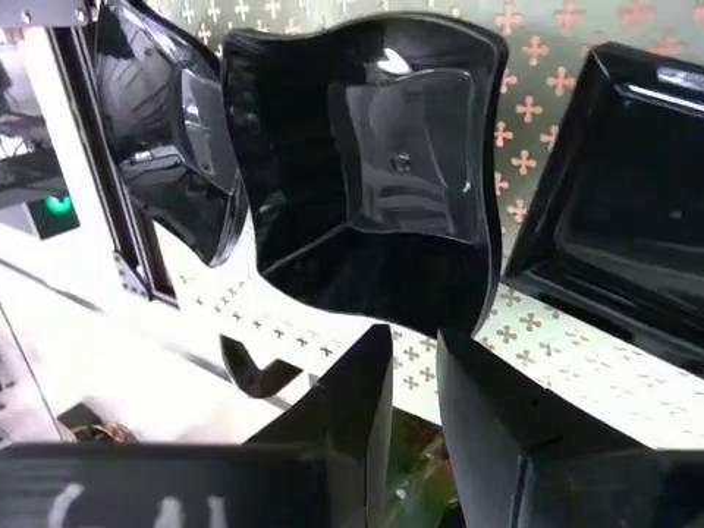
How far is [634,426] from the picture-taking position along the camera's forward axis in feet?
0.50

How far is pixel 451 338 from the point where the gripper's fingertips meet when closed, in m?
0.01

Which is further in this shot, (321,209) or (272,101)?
(321,209)

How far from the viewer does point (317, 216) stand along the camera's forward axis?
0.558ft

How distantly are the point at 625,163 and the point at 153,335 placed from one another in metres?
2.85

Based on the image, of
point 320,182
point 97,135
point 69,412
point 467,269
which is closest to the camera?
point 467,269

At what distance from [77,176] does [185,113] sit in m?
0.53

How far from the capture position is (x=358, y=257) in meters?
0.17

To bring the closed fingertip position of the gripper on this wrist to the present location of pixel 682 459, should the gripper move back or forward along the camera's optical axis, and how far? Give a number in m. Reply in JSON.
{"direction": "back", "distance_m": 0.075}

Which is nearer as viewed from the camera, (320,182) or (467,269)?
(467,269)

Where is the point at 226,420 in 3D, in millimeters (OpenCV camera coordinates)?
(-668, 838, 2576)

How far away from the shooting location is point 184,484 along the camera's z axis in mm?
35

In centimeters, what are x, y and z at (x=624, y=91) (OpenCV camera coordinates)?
(5.9, -3.7, 9.9)

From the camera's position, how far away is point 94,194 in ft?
1.99

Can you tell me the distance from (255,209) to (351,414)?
0.11m

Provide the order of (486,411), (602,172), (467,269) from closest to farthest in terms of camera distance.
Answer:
1. (486,411)
2. (602,172)
3. (467,269)

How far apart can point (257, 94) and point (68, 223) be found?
193.0 cm

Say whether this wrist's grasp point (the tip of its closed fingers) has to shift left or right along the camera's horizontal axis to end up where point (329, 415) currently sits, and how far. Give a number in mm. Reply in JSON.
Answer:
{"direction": "left", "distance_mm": 19}

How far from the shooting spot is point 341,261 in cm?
16.9

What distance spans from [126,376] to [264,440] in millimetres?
3509

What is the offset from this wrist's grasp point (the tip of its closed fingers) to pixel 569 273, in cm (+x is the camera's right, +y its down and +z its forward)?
(4.4, -1.7, 1.9)

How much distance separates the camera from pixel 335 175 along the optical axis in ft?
0.53

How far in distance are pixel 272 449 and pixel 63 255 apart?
3398 millimetres

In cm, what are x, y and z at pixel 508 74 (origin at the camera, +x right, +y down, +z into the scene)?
(4.4, -5.4, 13.2)

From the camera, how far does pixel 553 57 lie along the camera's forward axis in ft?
0.40

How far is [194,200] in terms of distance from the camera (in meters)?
0.20

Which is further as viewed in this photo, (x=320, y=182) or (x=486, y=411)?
(x=320, y=182)
